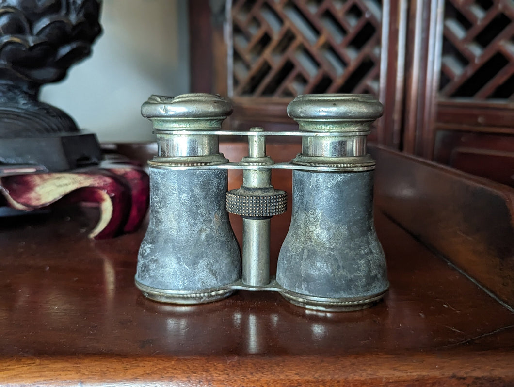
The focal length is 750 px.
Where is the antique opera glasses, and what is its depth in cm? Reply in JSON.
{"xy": [318, 205], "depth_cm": 31.0}
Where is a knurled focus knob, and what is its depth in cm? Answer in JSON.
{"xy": [256, 203], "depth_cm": 31.2}
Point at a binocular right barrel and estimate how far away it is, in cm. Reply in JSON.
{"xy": [333, 208], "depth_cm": 30.8}
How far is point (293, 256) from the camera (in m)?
0.31
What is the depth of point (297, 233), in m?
0.32
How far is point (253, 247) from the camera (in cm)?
32.0
